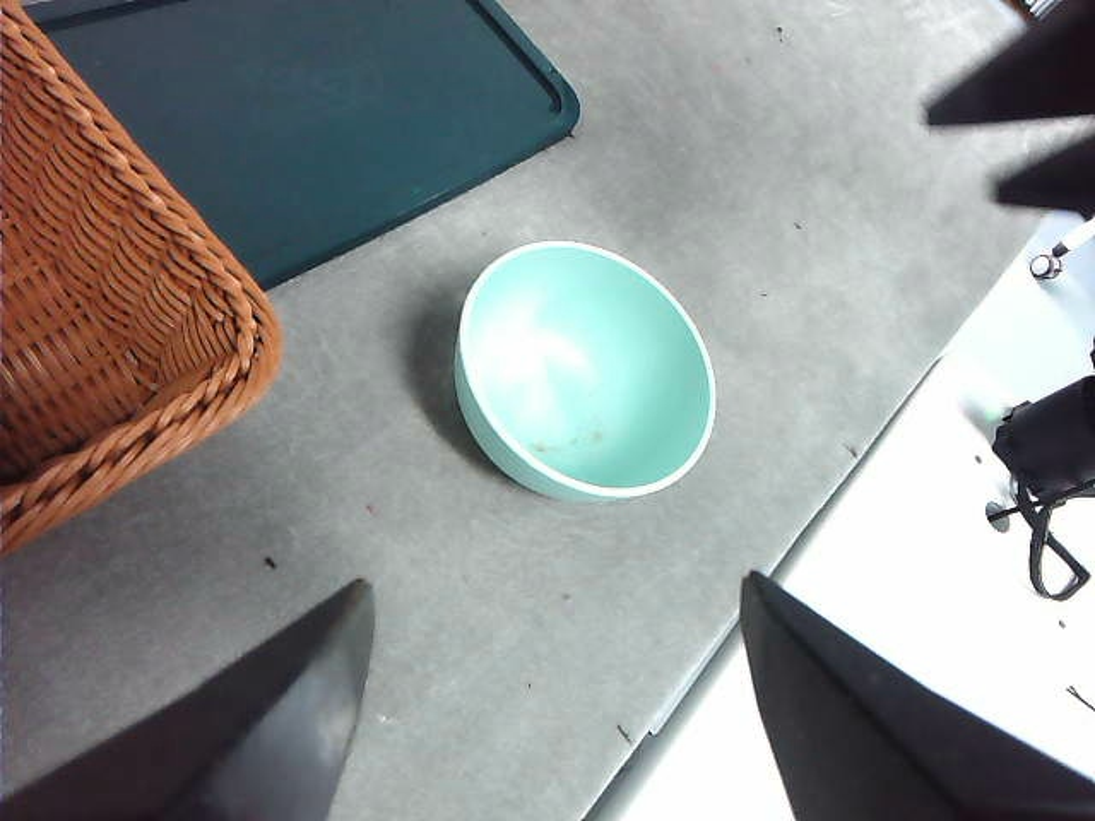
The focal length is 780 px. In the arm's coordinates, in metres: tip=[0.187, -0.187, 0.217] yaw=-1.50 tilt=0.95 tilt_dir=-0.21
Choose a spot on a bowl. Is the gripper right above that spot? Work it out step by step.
Bowl: at (585, 370)
Going straight down, the gripper lands at: (368, 756)
Gap right in the picture ~ 0.085 m
Gap up in the picture ~ 0.182 m
Picture right, in the arm's axes = (cos(yaw), sin(yaw)) = (cos(-1.50), sin(-1.50)) = (0.071, -0.997)
Picture up, in the arm's axes = (-sin(yaw), cos(yaw)) = (0.997, 0.071)
Move = gap right * picture right + gap up * picture up = 0.085 * (0.071, -0.997) + 0.182 * (0.997, 0.071) = (0.187, -0.072) m
New position = tip + move = (0.187, -0.187) + (0.187, -0.072) = (0.374, -0.259) m
Length of the move = sqrt(0.187**2 + (-0.072)**2) = 0.200 m
Lined up (within 0.02 m)? 0.200 >= 0.02, so no
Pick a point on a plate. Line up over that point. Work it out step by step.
Plate: at (308, 120)
Going straight down, the gripper lands at: (368, 756)
Gap right in the picture ~ -0.068 m
Gap up in the picture ~ 0.284 m
Picture right, in the arm's axes = (cos(yaw), sin(yaw)) = (cos(-1.50), sin(-1.50)) = (0.071, -0.997)
Picture up, in the arm's axes = (-sin(yaw), cos(yaw)) = (0.997, 0.071)
Move = gap right * picture right + gap up * picture up = -0.068 * (0.071, -0.997) + 0.284 * (0.997, 0.071) = (0.278, 0.088) m
New position = tip + move = (0.187, -0.187) + (0.278, 0.088) = (0.465, -0.099) m
Length of the move = sqrt(0.278**2 + 0.088**2) = 0.292 m
Lined up to begin with (within 0.02 m)? 0.292 >= 0.02, so no
